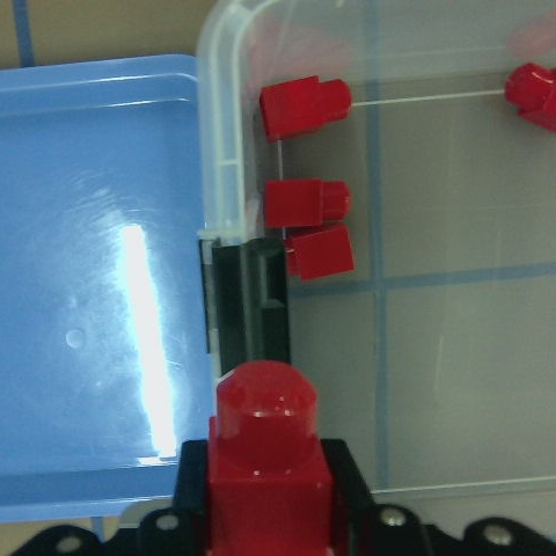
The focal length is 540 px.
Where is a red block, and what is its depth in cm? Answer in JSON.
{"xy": [297, 107], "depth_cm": 34.9}
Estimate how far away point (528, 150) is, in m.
0.39
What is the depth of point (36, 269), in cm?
40.6
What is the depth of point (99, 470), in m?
0.44
